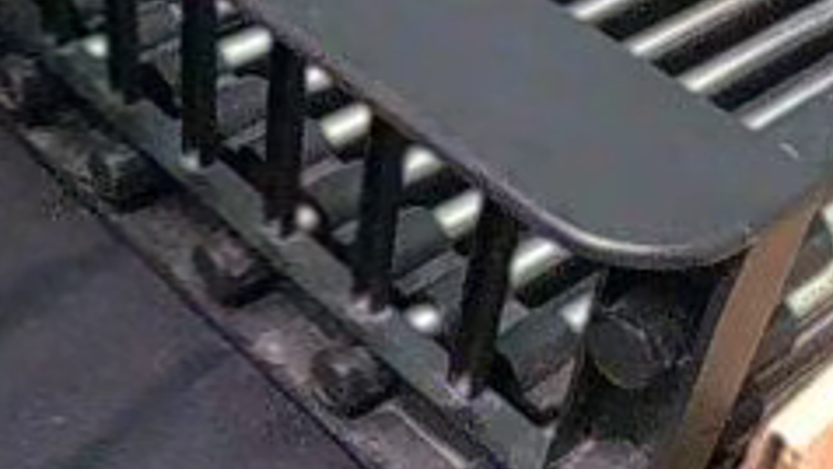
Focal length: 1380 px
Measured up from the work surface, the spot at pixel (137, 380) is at 0.0 cm.
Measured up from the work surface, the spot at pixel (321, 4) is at 8.8 cm.
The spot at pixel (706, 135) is 8.9 cm above the work surface.
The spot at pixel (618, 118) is 8.9 cm above the work surface.
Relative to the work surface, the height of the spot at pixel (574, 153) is 8.8 cm.
